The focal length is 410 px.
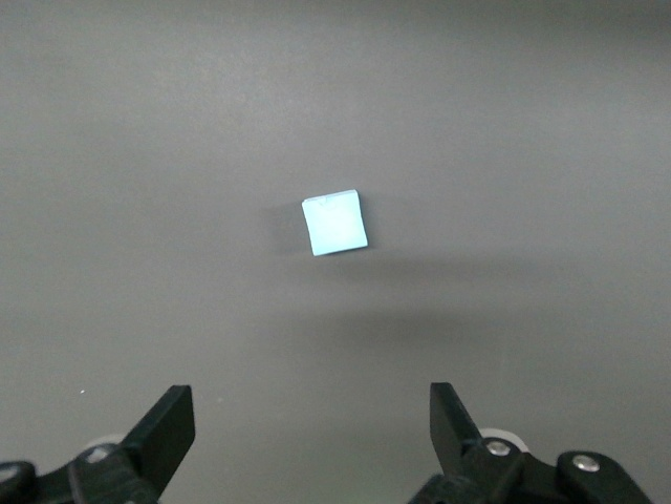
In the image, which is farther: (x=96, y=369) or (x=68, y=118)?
(x=96, y=369)

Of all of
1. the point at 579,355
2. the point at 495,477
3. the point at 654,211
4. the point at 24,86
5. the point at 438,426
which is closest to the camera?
the point at 495,477

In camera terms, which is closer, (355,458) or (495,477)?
(495,477)

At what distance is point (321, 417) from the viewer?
55.3 cm

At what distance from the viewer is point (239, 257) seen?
50.3 centimetres

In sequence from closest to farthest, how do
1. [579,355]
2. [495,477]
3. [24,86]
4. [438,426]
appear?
[495,477], [438,426], [24,86], [579,355]

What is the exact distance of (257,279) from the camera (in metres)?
0.510

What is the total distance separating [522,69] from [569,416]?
45.6 centimetres

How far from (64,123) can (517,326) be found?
1.981 ft

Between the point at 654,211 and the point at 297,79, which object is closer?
the point at 297,79

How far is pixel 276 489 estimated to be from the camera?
1.900 ft

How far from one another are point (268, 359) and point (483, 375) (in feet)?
0.940

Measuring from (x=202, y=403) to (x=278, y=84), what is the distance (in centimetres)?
42.0

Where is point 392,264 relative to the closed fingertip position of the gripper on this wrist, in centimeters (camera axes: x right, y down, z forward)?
(7.7, -5.3, 34.2)

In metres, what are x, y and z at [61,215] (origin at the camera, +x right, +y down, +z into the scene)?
(-0.337, -0.050, 0.490)

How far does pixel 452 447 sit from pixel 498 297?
42.9 cm

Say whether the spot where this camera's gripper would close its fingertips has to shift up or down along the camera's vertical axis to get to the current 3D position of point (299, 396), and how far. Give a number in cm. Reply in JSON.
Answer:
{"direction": "down", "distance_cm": 12.6}

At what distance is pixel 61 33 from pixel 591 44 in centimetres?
59.0

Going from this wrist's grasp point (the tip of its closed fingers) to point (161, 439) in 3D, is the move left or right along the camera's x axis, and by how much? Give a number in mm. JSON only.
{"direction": "left", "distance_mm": 44}

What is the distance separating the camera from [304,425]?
55.6 cm

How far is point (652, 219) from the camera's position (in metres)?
0.496

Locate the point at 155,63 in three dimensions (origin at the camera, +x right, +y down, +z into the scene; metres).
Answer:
(-0.206, -0.217, 0.453)

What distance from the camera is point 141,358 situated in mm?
532

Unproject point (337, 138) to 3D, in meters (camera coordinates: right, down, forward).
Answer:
(-0.002, -0.138, 0.472)

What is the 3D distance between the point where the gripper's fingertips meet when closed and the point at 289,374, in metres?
0.389

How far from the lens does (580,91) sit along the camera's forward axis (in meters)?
0.462

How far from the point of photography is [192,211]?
490mm
